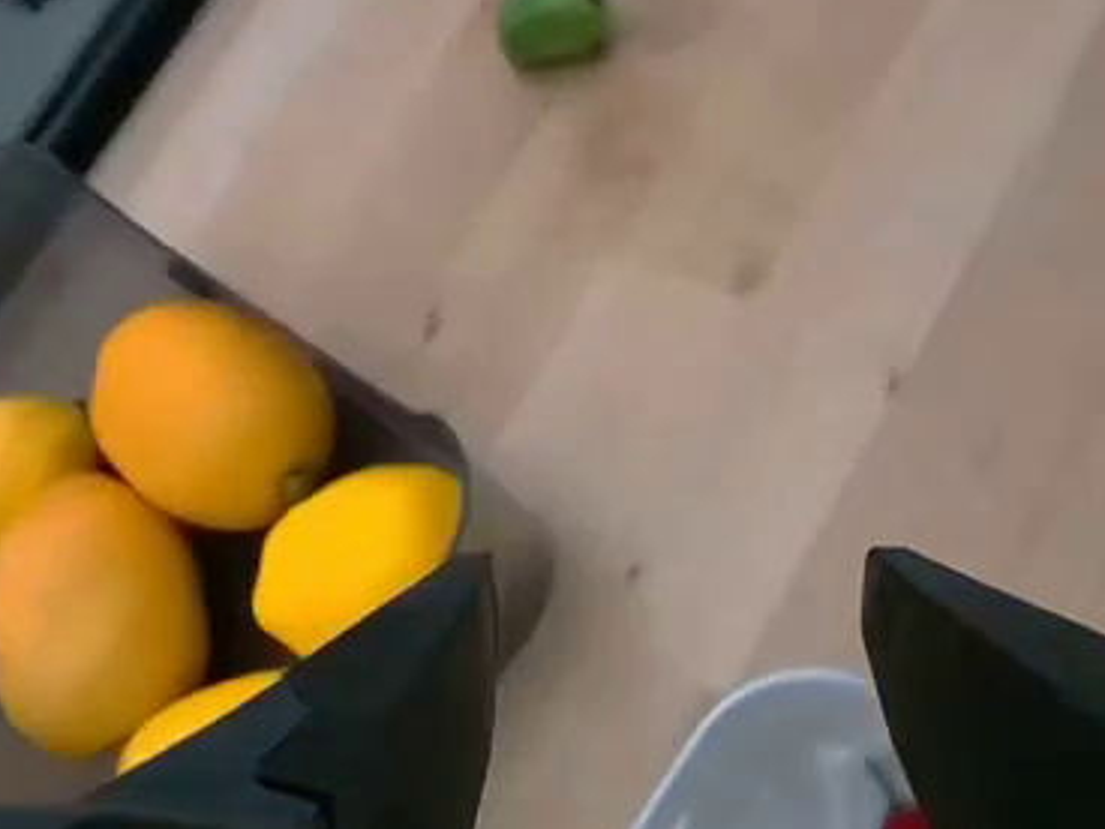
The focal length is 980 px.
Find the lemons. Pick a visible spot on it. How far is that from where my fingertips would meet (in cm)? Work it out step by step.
Where the fingertips would meet: pixel (675, 608), depth ≈ 11.0 cm
Lemons: pixel (187, 500), depth ≈ 26.0 cm
Forward = object depth - fingertip depth = 26.0 - 11.0 = 15.0 cm
Right of the fingertips ≈ -11.6 cm
Down from the fingertips ≈ -0.2 cm
Distance = sqrt(forward^2 + right^2 + down^2) = sqrt(15.0^2 + (-11.6)^2 + (-0.2)^2) = 19.0 cm
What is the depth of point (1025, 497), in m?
0.24
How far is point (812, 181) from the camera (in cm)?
28.4
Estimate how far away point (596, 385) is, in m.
0.28
